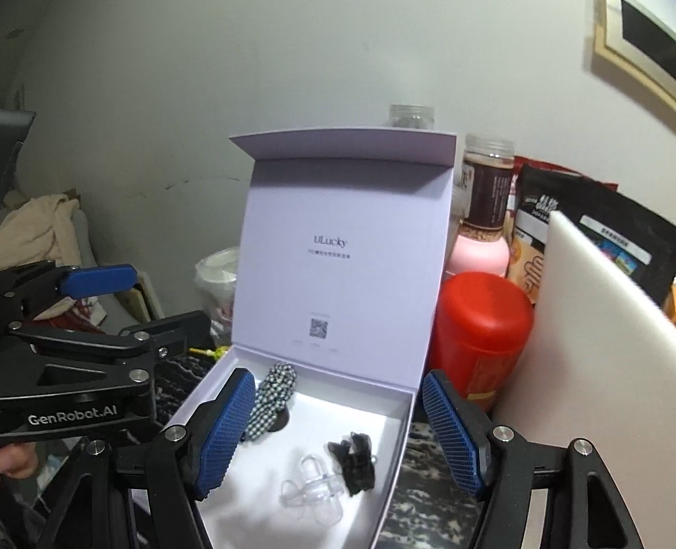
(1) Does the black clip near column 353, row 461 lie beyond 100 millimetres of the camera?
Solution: Yes
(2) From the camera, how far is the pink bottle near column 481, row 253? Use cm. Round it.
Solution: Roughly 31 centimetres.
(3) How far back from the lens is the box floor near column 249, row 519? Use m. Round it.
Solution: About 0.20 metres.
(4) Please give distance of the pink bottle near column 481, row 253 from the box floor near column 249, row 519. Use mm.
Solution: About 370 millimetres apart.
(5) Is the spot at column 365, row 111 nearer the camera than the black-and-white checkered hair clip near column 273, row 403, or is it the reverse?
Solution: The closer one is the black-and-white checkered hair clip near column 273, row 403.
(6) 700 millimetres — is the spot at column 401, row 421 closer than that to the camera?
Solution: Yes
